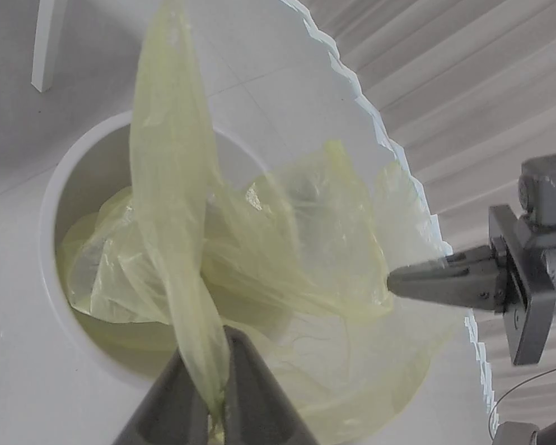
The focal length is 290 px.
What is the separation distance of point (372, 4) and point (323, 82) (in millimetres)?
415

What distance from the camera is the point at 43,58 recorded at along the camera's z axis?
273mm

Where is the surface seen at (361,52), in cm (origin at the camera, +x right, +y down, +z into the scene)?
(38.8, -69.9, 111.9)

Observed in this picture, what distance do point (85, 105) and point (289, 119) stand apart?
1.781 feet

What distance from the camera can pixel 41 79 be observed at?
0.309 metres

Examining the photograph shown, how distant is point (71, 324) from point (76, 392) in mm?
272

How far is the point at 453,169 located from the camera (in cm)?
122.6

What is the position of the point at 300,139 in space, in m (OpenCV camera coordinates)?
(0.068, -0.227, 0.793)

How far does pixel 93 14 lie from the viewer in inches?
16.71

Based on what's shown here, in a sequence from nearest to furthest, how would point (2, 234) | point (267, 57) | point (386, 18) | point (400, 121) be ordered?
point (2, 234) → point (267, 57) → point (386, 18) → point (400, 121)

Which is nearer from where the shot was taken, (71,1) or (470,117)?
(71,1)

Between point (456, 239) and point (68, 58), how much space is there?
1.655 m

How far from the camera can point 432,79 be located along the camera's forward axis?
3.448 feet

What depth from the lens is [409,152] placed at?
1278mm

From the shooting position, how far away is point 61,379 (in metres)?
0.290

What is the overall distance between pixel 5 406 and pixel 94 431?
12.3 centimetres

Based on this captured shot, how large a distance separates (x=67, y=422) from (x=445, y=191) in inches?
59.24

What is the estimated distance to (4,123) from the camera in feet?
0.938

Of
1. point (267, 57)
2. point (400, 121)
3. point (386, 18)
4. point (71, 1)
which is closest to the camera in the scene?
point (71, 1)

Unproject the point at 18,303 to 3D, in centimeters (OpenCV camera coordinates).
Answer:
(-31.8, 11.8, 27.2)

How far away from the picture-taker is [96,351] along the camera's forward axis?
145 mm

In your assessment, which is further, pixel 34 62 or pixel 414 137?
pixel 414 137
